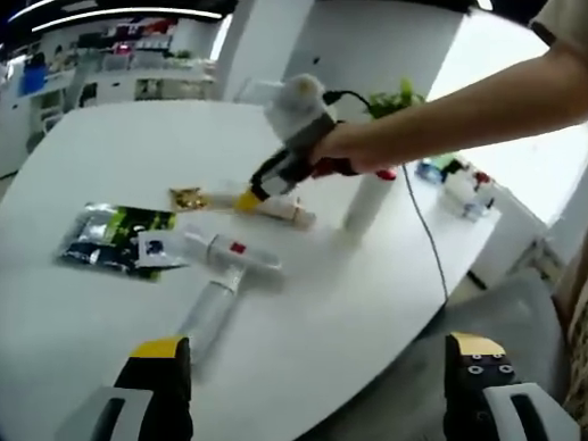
Now find how far the upright bottle at pixel (x=369, y=205) is from the gold sachet at pixel (x=189, y=199). Answer in inches.
Answer:
Around 10.9 in
Find the depth of the boxed tube at pixel (x=229, y=251). Answer in inches.
Answer:
Around 10.0 in
Work out how far the green packet at pixel (x=112, y=239) is from the camera's viewpoint. Answer in inches.
Answer:
Around 9.4 in
